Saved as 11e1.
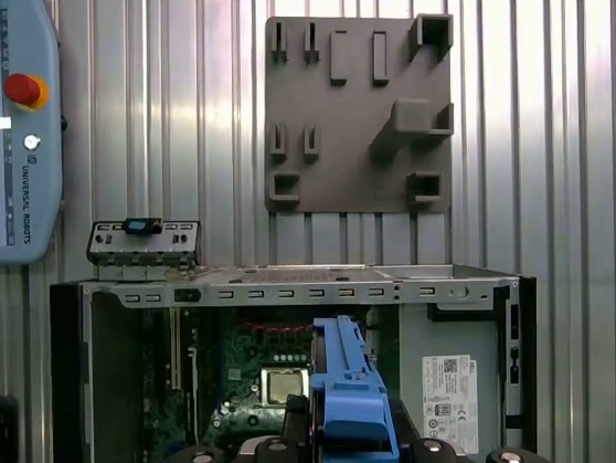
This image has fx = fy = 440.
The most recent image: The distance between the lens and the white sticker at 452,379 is 33.2 centimeters.
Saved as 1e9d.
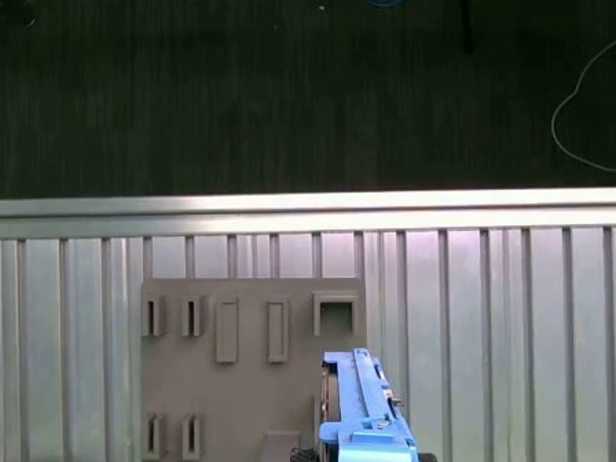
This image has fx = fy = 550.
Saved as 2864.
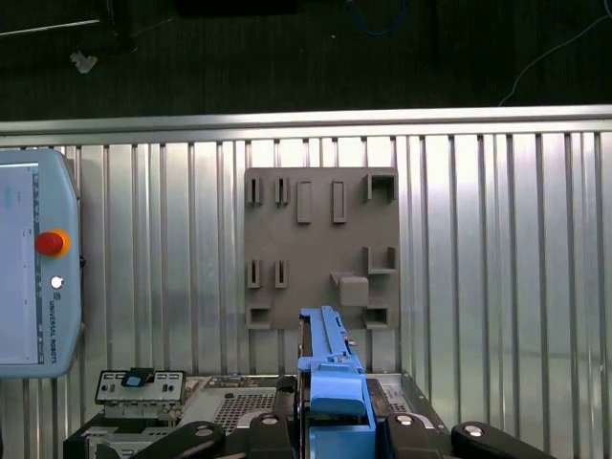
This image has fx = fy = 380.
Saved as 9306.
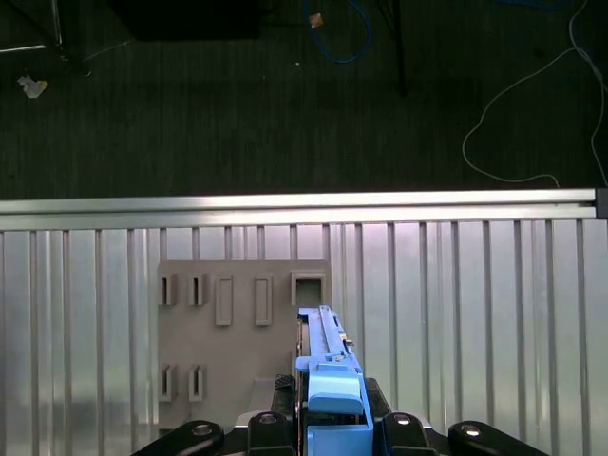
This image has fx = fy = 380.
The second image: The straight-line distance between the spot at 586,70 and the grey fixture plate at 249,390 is 127.1 centimeters.
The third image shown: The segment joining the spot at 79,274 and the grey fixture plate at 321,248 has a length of 31.4 centimeters.
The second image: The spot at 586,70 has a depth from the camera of 135.3 centimeters.
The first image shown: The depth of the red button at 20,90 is 43.2 centimeters.
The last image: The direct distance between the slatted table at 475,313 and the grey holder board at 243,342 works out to 28.6 centimeters.
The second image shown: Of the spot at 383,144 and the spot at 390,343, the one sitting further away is the spot at 383,144.
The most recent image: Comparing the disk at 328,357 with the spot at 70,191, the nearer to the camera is the disk at 328,357.
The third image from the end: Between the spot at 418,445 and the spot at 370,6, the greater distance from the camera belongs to the spot at 370,6.
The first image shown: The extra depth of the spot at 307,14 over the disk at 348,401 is 37.7 centimeters.
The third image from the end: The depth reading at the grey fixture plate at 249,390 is 50.0 centimeters.
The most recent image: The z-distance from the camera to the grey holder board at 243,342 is 44.7 centimeters.
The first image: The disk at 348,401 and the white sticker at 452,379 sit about 24.2 centimeters from each other.
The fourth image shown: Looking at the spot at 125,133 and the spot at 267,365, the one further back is the spot at 125,133.
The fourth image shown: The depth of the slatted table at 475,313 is 46.3 centimeters.
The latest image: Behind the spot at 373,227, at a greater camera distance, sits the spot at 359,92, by 84.0 centimeters.
